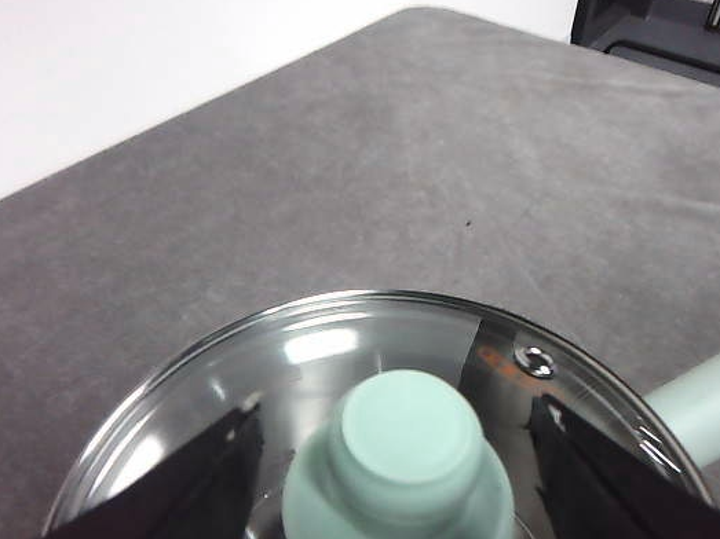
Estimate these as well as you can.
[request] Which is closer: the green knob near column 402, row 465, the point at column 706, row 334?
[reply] the green knob near column 402, row 465
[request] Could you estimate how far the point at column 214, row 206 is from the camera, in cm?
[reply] 47.2 cm
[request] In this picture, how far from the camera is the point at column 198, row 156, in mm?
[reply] 523 mm
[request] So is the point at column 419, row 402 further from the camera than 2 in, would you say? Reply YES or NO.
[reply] YES
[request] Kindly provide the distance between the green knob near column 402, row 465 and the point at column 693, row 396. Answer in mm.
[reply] 140 mm
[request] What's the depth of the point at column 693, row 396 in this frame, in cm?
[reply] 20.8 cm
